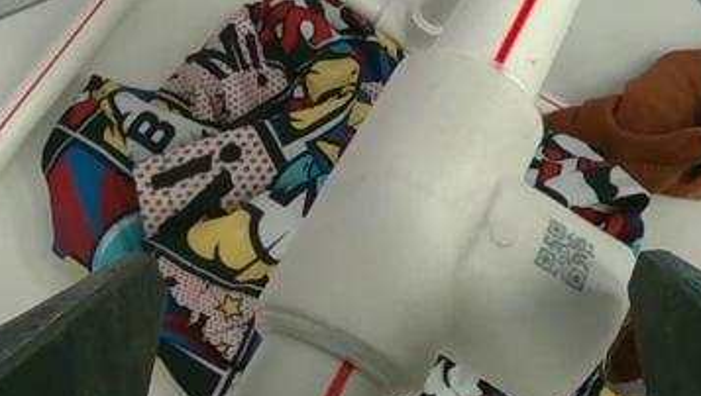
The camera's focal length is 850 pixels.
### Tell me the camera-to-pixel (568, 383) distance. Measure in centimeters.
I'd estimate 15.7 cm.

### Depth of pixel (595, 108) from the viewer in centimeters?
Depth: 58.4 cm.

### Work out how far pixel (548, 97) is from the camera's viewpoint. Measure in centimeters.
It's roughly 62.0 cm from the lens.

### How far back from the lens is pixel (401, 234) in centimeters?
Looks like 15.0 cm.

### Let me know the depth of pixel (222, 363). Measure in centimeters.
I'd estimate 49.1 cm.

